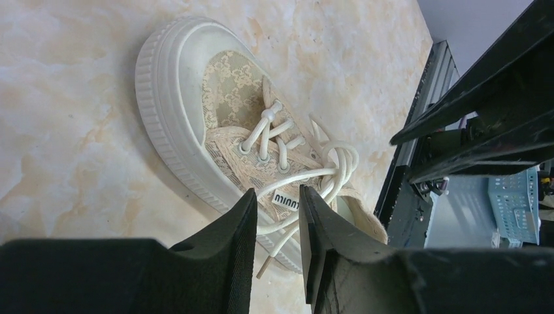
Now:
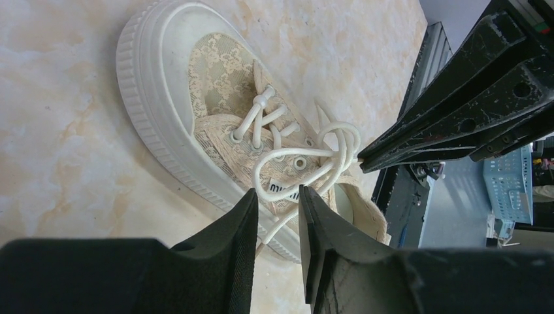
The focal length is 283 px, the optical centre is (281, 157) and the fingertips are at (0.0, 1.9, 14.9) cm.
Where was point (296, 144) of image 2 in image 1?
[301, 157]
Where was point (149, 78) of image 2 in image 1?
[166, 91]
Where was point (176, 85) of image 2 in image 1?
[190, 98]
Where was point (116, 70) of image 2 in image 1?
[135, 82]
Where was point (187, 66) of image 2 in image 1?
[201, 81]
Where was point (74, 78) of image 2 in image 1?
[95, 89]
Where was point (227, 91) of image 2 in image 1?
[237, 105]
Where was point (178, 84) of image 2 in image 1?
[192, 97]
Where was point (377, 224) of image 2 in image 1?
[378, 237]
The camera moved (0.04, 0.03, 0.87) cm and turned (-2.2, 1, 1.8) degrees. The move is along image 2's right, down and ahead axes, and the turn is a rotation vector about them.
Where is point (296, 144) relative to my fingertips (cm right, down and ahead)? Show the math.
Same point in image 1: (301, 157)
Lens distortion: small
Without the rotation = (301, 157) rotated by (2.2, -1, -1.8) degrees = (296, 146)
Parallax in y = 146 - 144 = 2 px, too small to triangulate
Depth by eye: about 20.1 cm
Right of the camera = (x - centre x) * depth / focal length = (296 - 281) * 20.1 / 283 = 1.1 cm
Down from the camera = (y - centre y) * depth / focal length = (144 - 157) * 20.1 / 283 = -0.9 cm
From the fingertips = (right, down, depth) - fingertips = (1.1, -0.9, 20.1) - (0.0, 1.9, 14.9) = (1.1, -2.8, 5.2) cm
Between the fingers? no
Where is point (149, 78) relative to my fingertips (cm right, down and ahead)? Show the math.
Same point in image 1: (166, 91)
Lens distortion: small
Without the rotation = (166, 91) rotated by (2.2, -1, -1.8) degrees = (157, 83)
Parallax in x = 157 - 149 = 8 px, too small to triangulate
Depth by eye: about 15.5 cm
Right of the camera = (x - centre x) * depth / focal length = (149 - 281) * 15.5 / 283 = -7.2 cm
Down from the camera = (y - centre y) * depth / focal length = (78 - 157) * 15.5 / 283 = -4.3 cm
From the fingertips = (right, down, depth) - fingertips = (-7.2, -4.3, 15.5) - (0.0, 1.9, 14.9) = (-7.2, -6.2, 0.6) cm
Between the fingers? no
